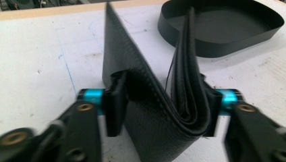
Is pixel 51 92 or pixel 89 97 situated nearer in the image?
pixel 89 97

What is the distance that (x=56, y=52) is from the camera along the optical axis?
205mm

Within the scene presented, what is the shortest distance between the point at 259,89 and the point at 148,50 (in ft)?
0.57

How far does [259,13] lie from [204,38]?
0.684 feet

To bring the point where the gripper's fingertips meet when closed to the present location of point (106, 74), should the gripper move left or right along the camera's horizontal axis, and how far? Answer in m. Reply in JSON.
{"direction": "left", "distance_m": 0.050}

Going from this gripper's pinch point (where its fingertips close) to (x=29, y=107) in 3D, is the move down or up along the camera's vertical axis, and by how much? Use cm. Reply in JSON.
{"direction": "down", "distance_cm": 2.1}

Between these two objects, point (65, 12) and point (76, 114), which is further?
point (65, 12)

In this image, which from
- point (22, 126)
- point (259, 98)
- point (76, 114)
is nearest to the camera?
point (76, 114)

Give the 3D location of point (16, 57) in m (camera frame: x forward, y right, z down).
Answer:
(0.190, -0.165, -0.030)

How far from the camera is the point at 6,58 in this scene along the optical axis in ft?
0.61

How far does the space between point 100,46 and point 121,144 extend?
0.490ft

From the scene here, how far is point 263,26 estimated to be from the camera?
1.136ft

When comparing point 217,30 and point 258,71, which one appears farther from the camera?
point 217,30

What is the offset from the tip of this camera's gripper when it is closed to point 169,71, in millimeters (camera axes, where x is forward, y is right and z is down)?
(94, 27, -19)

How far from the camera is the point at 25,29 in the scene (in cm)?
22.8

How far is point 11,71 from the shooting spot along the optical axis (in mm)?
176

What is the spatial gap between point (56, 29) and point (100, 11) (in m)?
0.10

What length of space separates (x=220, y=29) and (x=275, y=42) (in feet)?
0.40

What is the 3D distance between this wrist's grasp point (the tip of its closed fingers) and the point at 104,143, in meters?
0.07

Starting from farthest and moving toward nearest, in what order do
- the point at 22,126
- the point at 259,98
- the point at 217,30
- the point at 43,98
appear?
the point at 217,30 → the point at 259,98 → the point at 43,98 → the point at 22,126

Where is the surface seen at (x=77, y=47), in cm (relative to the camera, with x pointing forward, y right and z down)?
(21.7, -9.6, -4.9)

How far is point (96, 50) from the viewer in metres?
0.22

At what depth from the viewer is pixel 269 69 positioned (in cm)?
24.6

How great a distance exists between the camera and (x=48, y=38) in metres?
0.22

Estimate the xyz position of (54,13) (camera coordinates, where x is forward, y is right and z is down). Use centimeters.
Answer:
(26.9, -16.3, -12.4)

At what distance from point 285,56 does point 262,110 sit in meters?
0.18

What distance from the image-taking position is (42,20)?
24.8cm
